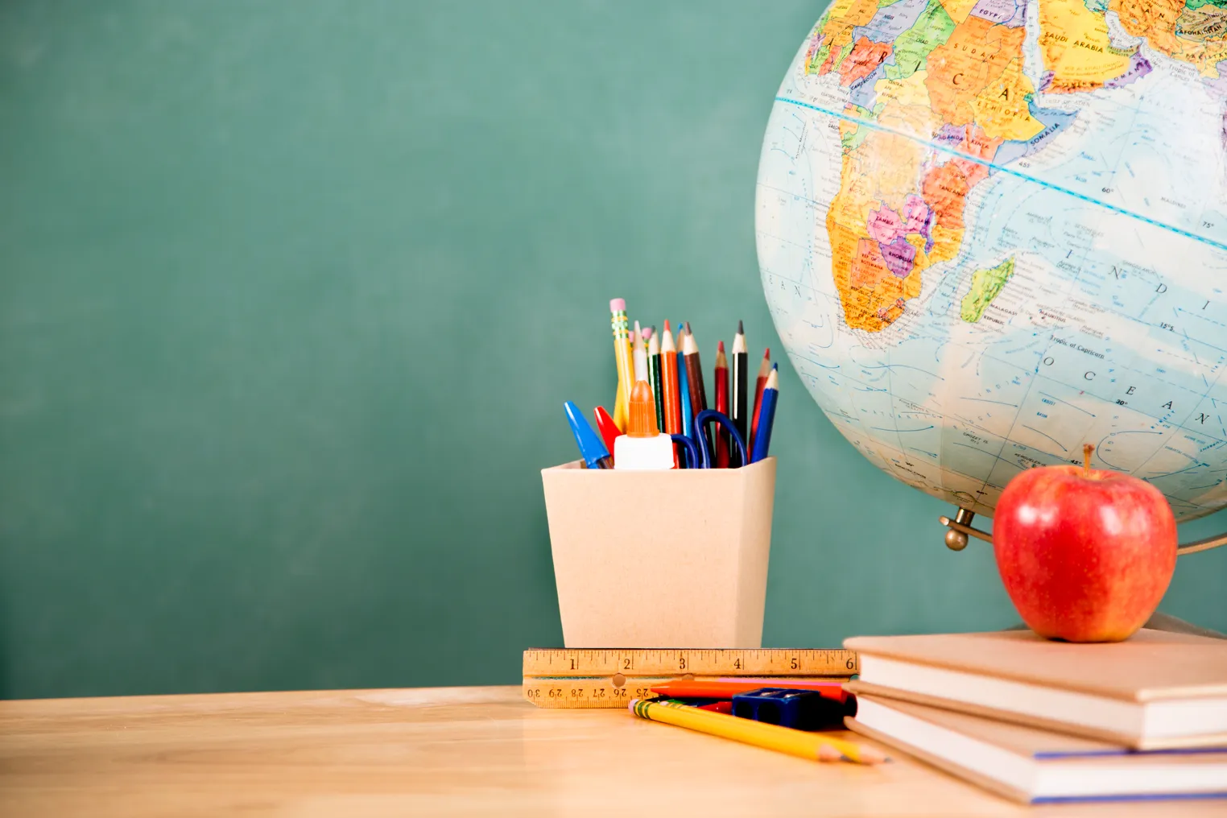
What gripper opening do I need for the kraft paper pencil holder? Give it in centimeters.
Approximately 10.3 centimetres
What gripper opening do I need for the red apple? Give it in centimeters.
Approximately 7.6 centimetres
What depth does the camera see the wooden ruler at (688, 663) at? Give it in centimeters.
Approximately 71.0 centimetres
How much length does the wooden ruler at (688, 663) have? Give it in centimeters.
Approximately 15.4 centimetres
